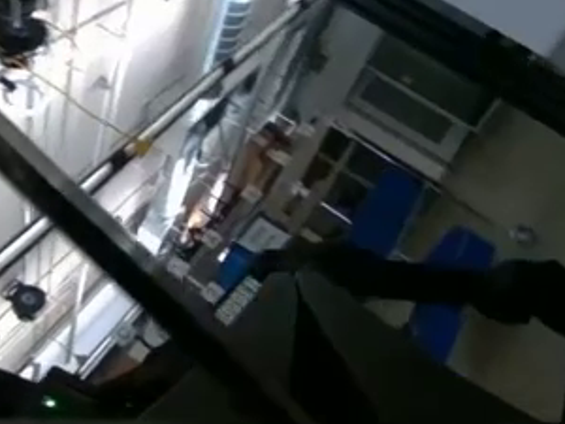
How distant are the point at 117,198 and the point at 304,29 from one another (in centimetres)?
194.3

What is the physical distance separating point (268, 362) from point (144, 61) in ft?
12.935

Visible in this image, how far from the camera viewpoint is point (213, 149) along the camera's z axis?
13.762 ft

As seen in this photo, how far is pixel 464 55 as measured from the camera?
2.125 feet

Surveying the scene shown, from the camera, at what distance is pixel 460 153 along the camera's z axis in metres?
4.864

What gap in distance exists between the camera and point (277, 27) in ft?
14.711

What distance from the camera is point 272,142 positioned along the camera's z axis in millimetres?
3961

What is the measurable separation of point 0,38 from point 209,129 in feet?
5.917

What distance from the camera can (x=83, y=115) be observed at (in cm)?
345.0

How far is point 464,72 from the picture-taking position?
0.660m

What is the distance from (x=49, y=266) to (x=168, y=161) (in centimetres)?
101.6

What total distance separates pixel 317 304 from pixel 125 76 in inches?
149.78

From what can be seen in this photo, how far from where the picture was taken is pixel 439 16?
0.653m

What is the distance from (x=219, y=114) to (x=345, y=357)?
418.8 centimetres

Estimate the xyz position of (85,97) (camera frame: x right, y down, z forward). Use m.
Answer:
(-1.138, -0.661, 3.386)

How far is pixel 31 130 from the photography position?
3.071 metres

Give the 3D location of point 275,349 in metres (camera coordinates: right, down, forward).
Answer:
(-0.001, 0.017, 0.074)

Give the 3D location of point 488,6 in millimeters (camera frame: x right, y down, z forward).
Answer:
(1583, -1595, 4791)
